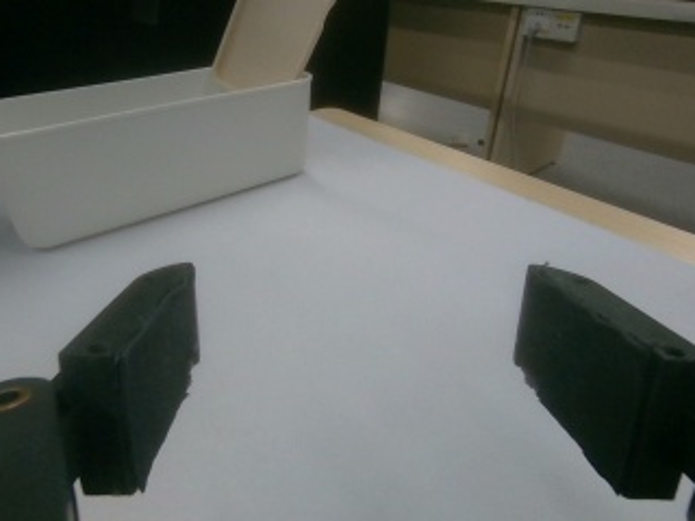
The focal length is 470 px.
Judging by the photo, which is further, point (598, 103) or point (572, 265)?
point (598, 103)

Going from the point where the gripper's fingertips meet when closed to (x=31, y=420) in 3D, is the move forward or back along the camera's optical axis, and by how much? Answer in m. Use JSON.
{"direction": "back", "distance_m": 0.059}

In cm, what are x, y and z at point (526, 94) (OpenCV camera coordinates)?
(62.0, -57.9, 168.6)

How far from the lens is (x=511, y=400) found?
251 mm

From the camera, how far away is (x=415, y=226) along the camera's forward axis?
397 millimetres

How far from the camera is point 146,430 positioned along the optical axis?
2.81 inches

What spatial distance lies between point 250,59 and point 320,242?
0.206 metres

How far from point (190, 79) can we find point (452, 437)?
0.391 m

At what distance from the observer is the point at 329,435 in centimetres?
22.9

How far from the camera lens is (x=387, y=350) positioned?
278 millimetres

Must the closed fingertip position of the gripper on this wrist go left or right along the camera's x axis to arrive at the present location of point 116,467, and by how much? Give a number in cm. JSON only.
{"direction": "left", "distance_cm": 3.5}

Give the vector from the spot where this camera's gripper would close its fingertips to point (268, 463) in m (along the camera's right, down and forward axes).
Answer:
(-0.037, 0.085, 0.101)

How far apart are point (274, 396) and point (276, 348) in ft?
0.115

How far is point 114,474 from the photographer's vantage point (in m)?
0.067

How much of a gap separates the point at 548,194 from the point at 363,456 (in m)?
0.374

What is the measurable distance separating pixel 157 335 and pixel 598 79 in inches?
68.54

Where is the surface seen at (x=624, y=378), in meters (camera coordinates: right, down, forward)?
(0.044, 0.019, 0.077)

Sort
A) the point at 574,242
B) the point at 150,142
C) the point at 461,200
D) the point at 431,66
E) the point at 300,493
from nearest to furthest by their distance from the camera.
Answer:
the point at 300,493 < the point at 150,142 < the point at 574,242 < the point at 461,200 < the point at 431,66

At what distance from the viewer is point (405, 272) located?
34.2 centimetres

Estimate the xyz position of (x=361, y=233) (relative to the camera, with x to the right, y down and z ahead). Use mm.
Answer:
(11, -22, 385)

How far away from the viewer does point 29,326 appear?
0.277 metres

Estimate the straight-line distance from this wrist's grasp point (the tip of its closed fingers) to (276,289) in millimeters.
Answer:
213

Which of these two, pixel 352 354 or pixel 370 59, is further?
pixel 370 59

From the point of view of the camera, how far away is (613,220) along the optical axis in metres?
0.456

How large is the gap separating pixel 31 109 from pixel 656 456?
17.77 inches

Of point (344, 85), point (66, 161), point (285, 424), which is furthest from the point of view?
point (344, 85)

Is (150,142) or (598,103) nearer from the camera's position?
(150,142)
